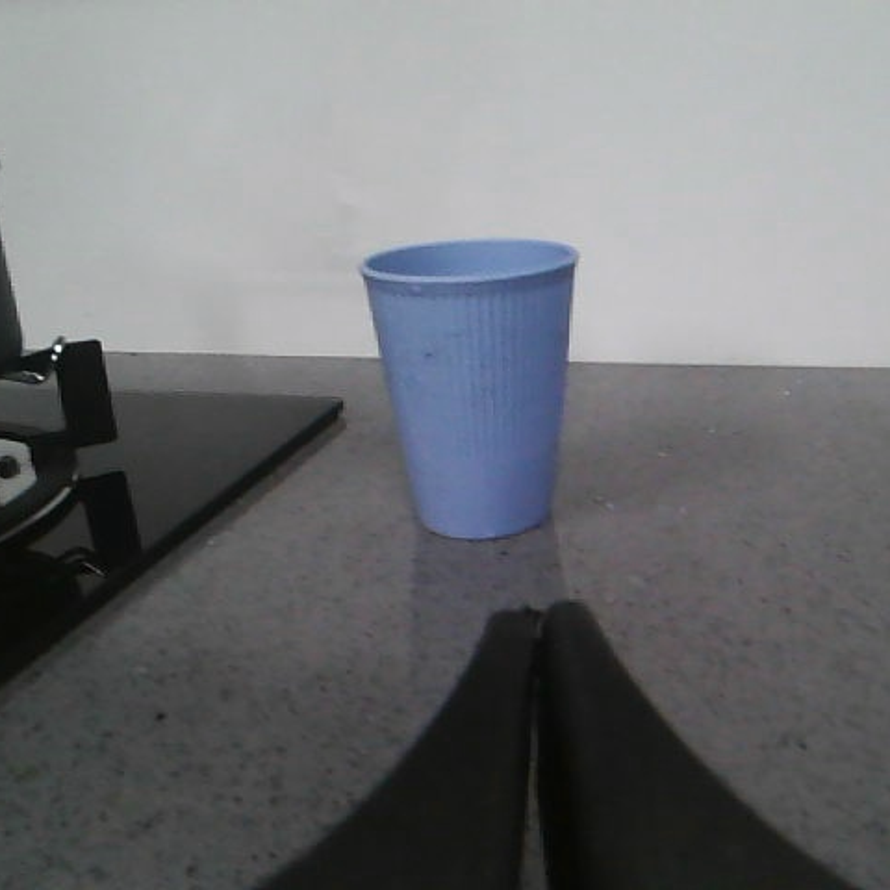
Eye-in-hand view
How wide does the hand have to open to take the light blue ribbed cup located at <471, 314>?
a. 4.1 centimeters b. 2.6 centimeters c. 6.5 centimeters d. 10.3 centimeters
c.
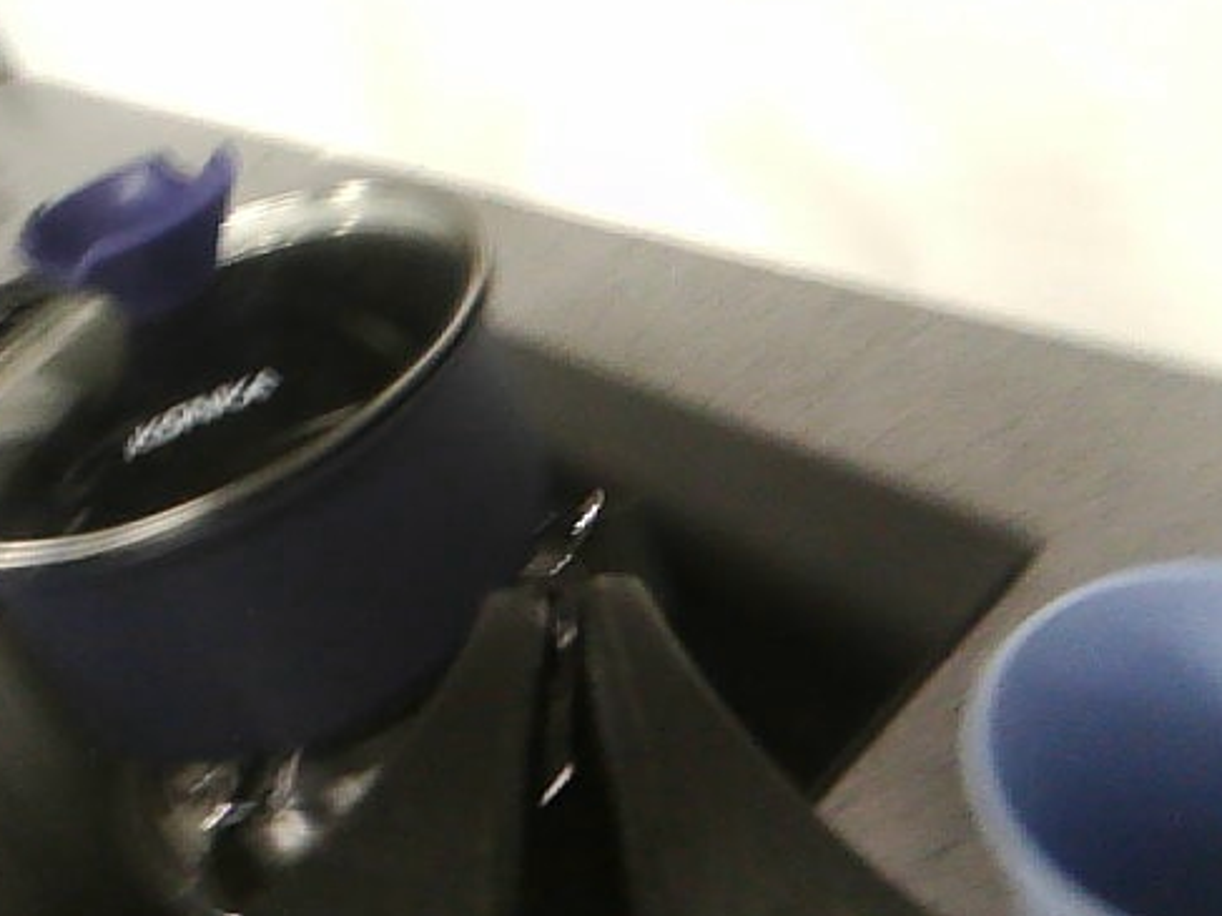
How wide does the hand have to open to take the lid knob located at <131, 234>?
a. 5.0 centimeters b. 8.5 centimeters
a.
